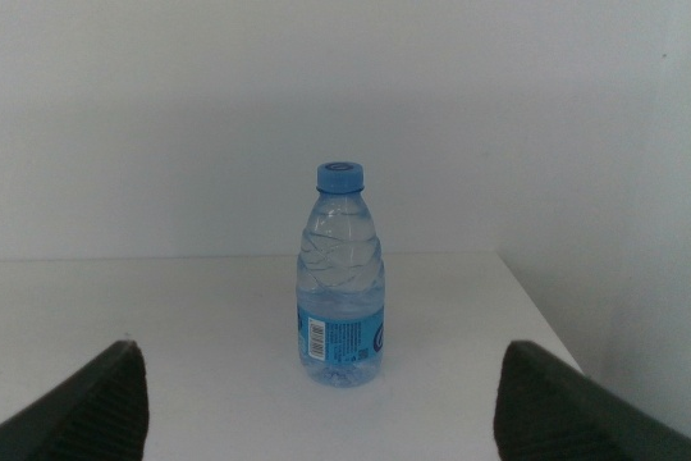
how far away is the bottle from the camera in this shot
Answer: 39.4 cm
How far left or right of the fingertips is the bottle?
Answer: right 2.7 cm
